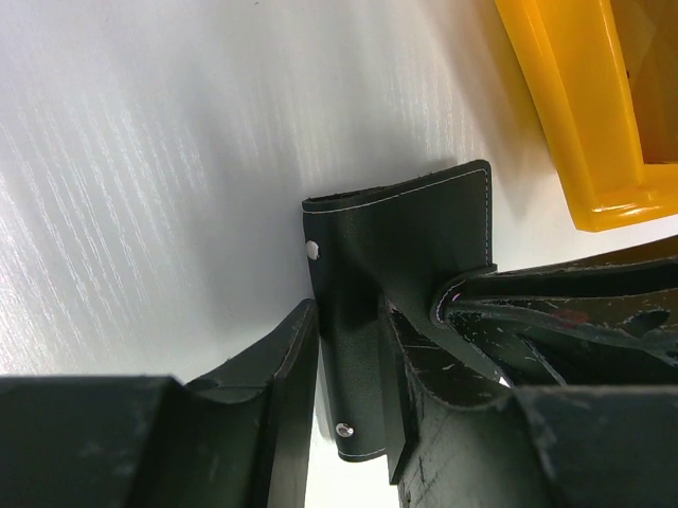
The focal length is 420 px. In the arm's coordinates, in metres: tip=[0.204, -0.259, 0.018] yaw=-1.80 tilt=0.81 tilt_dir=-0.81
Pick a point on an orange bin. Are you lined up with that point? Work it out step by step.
Orange bin: at (599, 58)
Where the gripper would land if it went straight down: (347, 307)
Offset right in the picture ~ 0.077 m
Offset up in the picture ~ 0.085 m
Picture right, in the arm's axes = (cos(yaw), sin(yaw)) = (cos(-1.80), sin(-1.80)) = (-0.227, -0.974)
Picture up, in the arm's axes = (-sin(yaw), cos(yaw)) = (0.974, -0.227)
Move = offset right * picture right + offset up * picture up = 0.077 * (-0.227, -0.974) + 0.085 * (0.974, -0.227) = (0.065, -0.094) m
New position = tip + move = (0.204, -0.259) + (0.065, -0.094) = (0.269, -0.353) m
Distance to move = sqrt(0.065**2 + (-0.094)**2) = 0.114 m
Lined up (within 0.02 m)? 0.114 >= 0.02, so no
